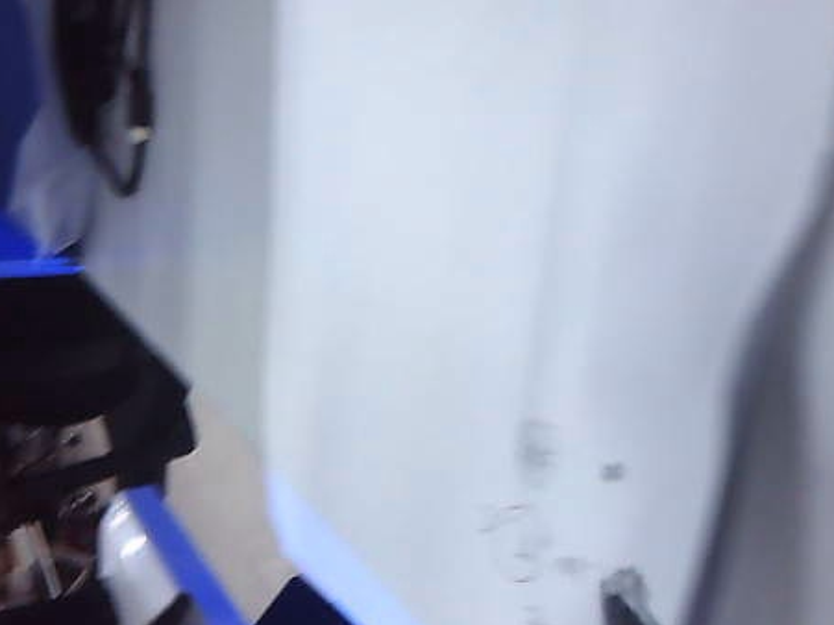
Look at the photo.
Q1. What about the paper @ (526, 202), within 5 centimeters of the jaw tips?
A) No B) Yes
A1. A)

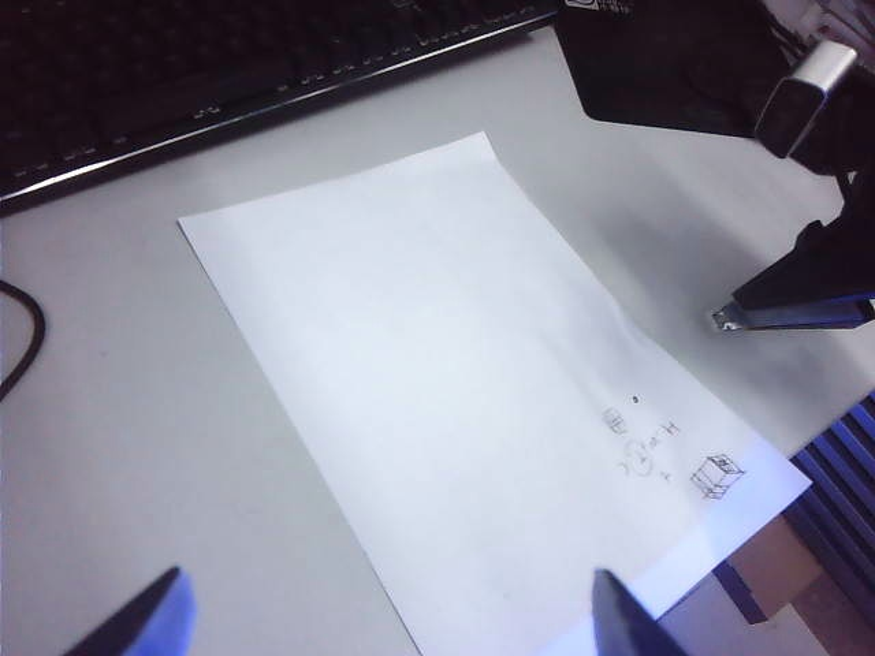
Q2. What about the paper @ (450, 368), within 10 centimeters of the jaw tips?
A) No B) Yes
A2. A)

